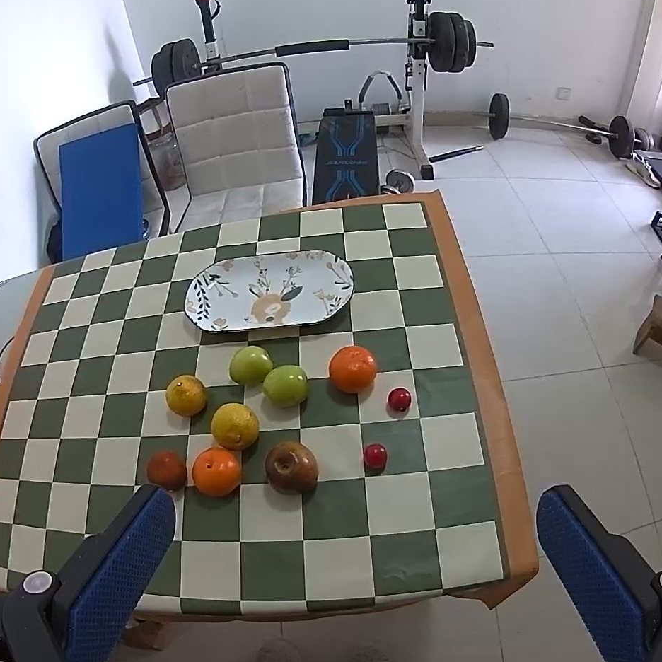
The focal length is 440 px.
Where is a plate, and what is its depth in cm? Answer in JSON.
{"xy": [274, 289], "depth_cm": 69.3}
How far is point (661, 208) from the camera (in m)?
1.944
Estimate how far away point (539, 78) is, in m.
2.093
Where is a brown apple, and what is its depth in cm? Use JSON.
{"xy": [289, 465], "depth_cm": 49.2}
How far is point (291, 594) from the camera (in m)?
0.454
